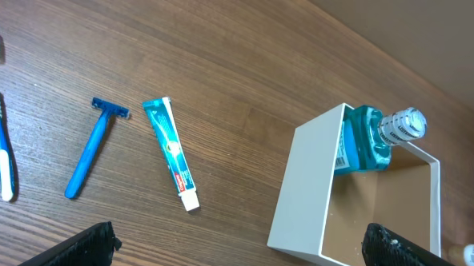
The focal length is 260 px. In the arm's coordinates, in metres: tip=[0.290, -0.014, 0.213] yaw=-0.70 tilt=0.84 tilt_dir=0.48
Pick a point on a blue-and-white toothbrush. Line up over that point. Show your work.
Blue-and-white toothbrush: at (3, 162)
Spot straight below the gripper: (160, 228)
Gap right in the image ≈ -0.152 m
Gap up in the image ≈ 0.059 m
Image right, in the arm's axes = (cos(yaw), sin(yaw)) = (cos(-0.70), sin(-0.70)) = (0.765, -0.644)
Image up, in the arm's axes = (-sin(yaw), cos(yaw)) = (0.644, 0.765)
Move = gap right × image right + gap up × image up = -0.152 × (0.765, -0.644) + 0.059 × (0.644, 0.765) = (-0.078, 0.143) m
Target = tip + move = (0.290, -0.014) + (-0.078, 0.143) = (0.212, 0.129) m
Distance to move = √((-0.078)² + 0.143²) = 0.163 m
Lined up before moving (within 0.02 m)? 0.163 ≥ 0.02, so no
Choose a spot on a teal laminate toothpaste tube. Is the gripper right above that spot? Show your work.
Teal laminate toothpaste tube: at (158, 107)
Spot straight below the gripper: (160, 228)
Gap right in the image ≈ -0.018 m
Gap up in the image ≈ 0.143 m
Image right, in the arm's axes = (cos(yaw), sin(yaw)) = (cos(-0.70), sin(-0.70)) = (0.765, -0.644)
Image up, in the arm's axes = (-sin(yaw), cos(yaw)) = (0.644, 0.765)
Move = gap right × image right + gap up × image up = -0.018 × (0.765, -0.644) + 0.143 × (0.644, 0.765) = (0.078, 0.121) m
Target = tip + move = (0.290, -0.014) + (0.078, 0.121) = (0.368, 0.107) m
Distance to move = √(0.078² + 0.121²) = 0.144 m
Lined up (within 0.02 m)? 0.144 ≥ 0.02, so no
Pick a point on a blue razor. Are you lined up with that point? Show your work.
Blue razor: at (112, 110)
Spot straight below the gripper: (160, 228)
Gap right in the image ≈ -0.068 m
Gap up in the image ≈ 0.129 m
Image right, in the arm's axes = (cos(yaw), sin(yaw)) = (cos(-0.70), sin(-0.70)) = (0.765, -0.644)
Image up, in the arm's axes = (-sin(yaw), cos(yaw)) = (0.644, 0.765)
Move = gap right × image right + gap up × image up = -0.068 × (0.765, -0.644) + 0.129 × (0.644, 0.765) = (0.031, 0.142) m
Target = tip + move = (0.290, -0.014) + (0.031, 0.142) = (0.321, 0.128) m
Distance to move = √(0.031² + 0.142²) = 0.145 m
Lined up (within 0.02 m)? 0.145 ≥ 0.02, so no
